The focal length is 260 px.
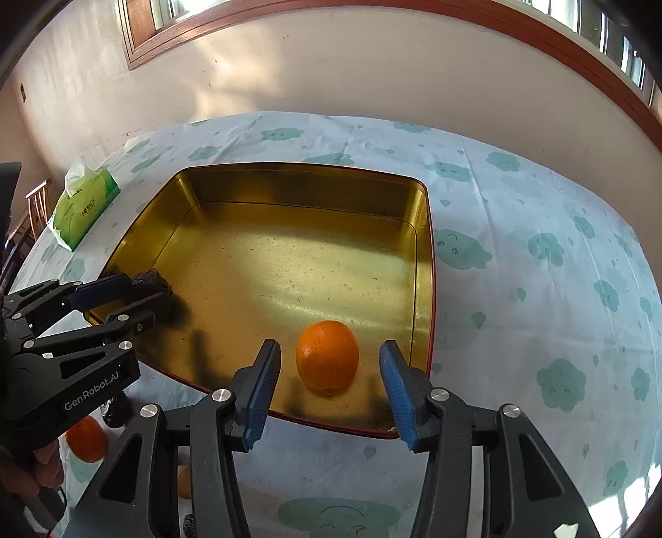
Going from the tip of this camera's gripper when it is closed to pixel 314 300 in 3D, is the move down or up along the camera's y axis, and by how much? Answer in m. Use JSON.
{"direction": "up", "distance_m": 0.023}

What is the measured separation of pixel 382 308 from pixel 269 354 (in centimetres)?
9.6

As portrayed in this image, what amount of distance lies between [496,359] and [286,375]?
0.145 meters

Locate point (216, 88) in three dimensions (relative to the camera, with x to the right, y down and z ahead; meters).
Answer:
(-0.287, -0.490, 0.464)

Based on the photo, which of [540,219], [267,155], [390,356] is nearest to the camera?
[390,356]

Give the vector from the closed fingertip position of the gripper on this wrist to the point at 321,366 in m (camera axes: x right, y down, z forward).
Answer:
(-0.005, 0.009, 0.000)

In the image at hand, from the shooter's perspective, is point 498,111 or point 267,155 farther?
point 498,111

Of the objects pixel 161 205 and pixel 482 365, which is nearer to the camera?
pixel 482 365

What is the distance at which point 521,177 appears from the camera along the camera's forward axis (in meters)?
0.273

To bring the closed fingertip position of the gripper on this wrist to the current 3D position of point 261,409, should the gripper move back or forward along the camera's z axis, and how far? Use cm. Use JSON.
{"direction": "back", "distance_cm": 5.0}

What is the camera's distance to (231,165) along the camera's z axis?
20.3 cm

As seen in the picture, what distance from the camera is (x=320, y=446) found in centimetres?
12.7

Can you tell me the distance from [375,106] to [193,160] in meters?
0.364

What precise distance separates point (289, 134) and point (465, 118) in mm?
347

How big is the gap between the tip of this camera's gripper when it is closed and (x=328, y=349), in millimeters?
2

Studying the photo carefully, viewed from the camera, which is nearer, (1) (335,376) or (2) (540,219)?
(1) (335,376)

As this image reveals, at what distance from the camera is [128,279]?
152 millimetres

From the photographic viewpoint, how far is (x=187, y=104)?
1.684ft

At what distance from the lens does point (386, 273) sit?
0.191m

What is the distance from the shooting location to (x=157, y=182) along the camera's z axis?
0.968ft

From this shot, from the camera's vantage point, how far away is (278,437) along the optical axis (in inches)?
5.13

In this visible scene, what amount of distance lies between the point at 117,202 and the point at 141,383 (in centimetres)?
30.9

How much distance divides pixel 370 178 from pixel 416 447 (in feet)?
0.599

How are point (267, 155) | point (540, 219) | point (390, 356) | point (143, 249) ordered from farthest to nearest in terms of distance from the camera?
point (267, 155) > point (540, 219) > point (143, 249) > point (390, 356)

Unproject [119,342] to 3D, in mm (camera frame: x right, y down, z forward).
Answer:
(-98, 29, 87)

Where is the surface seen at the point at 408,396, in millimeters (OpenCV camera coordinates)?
(26, 38, 76)

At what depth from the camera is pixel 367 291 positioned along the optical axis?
0.183 m
